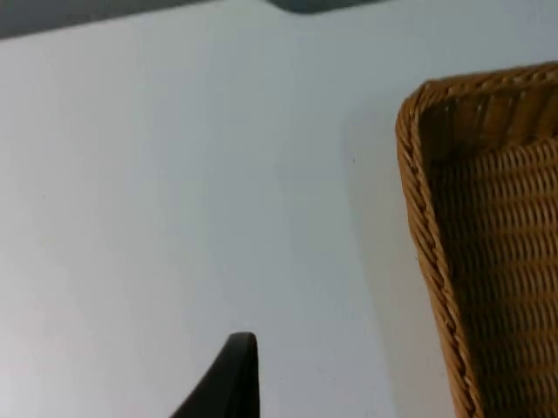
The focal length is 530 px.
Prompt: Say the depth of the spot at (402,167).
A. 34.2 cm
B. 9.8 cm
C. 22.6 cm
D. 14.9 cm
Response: A.

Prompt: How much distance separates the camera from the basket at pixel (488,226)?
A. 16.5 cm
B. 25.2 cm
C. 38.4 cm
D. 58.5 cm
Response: C.

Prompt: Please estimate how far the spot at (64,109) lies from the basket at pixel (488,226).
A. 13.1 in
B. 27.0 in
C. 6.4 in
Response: A.

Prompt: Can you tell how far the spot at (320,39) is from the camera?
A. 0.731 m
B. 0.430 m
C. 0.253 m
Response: B.

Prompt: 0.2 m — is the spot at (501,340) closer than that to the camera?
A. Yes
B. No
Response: B.

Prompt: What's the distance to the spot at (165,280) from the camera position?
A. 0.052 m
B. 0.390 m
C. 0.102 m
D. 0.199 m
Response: B.

